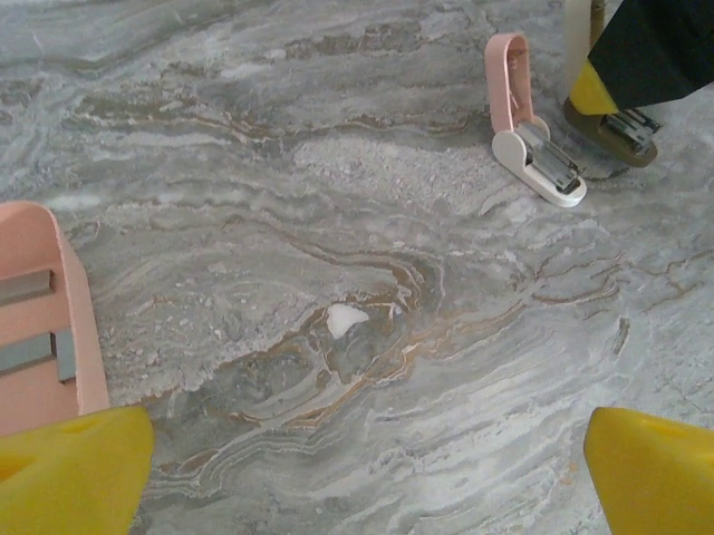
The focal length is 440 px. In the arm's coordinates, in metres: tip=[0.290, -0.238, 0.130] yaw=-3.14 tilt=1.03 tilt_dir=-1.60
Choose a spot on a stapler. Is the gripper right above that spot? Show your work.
Stapler: at (524, 124)
Where the gripper would land: (355, 494)
Error right in the picture ≈ 0.103 m
Error up in the picture ≈ 0.209 m
Picture right, in the arm's axes = (cos(yaw), sin(yaw)) = (cos(-3.14), sin(-3.14)) = (-1.000, -0.002)
Picture up, in the arm's axes = (-sin(yaw), cos(yaw)) = (0.002, -1.000)
Move = error right · picture right + error up · picture up = 0.103 · (-1.000, -0.002) + 0.209 · (0.002, -1.000) = (-0.103, -0.209) m
Goal = tip + move = (0.290, -0.238) + (-0.103, -0.209) = (0.187, -0.447) m
Distance to move = √((-0.103)² + (-0.209)²) = 0.233 m
Lined up (within 0.02 m)? 0.233 ≥ 0.02, so no
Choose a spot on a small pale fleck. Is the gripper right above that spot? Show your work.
Small pale fleck: at (346, 320)
Where the gripper would land: (355, 494)
Error right in the picture ≈ -0.007 m
Error up in the picture ≈ 0.081 m
Picture right, in the arm's axes = (cos(yaw), sin(yaw)) = (cos(-3.14), sin(-3.14)) = (-1.000, -0.002)
Picture up, in the arm's axes = (-sin(yaw), cos(yaw)) = (0.002, -1.000)
Move = error right · picture right + error up · picture up = -0.007 · (-1.000, -0.002) + 0.081 · (0.002, -1.000) = (0.007, -0.081) m
Goal = tip + move = (0.290, -0.238) + (0.007, -0.081) = (0.297, -0.319) m
Distance to move = √(0.007² + (-0.081)²) = 0.081 m
Lined up (within 0.02 m)? 0.081 ≥ 0.02, so no
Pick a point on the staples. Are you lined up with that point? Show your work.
Staples: at (25, 287)
Where the gripper would land: (355, 494)
Error right in the picture ≈ -0.174 m
Error up in the picture ≈ 0.091 m
Picture right, in the arm's axes = (cos(yaw), sin(yaw)) = (cos(-3.14), sin(-3.14)) = (-1.000, -0.002)
Picture up, in the arm's axes = (-sin(yaw), cos(yaw)) = (0.002, -1.000)
Move = error right · picture right + error up · picture up = -0.174 · (-1.000, -0.002) + 0.091 · (0.002, -1.000) = (0.174, -0.091) m
Goal = tip + move = (0.290, -0.238) + (0.174, -0.091) = (0.464, -0.329) m
Distance to move = √(0.174² + (-0.091)²) = 0.196 m
Lined up (within 0.02 m)? 0.196 ≥ 0.02, so no
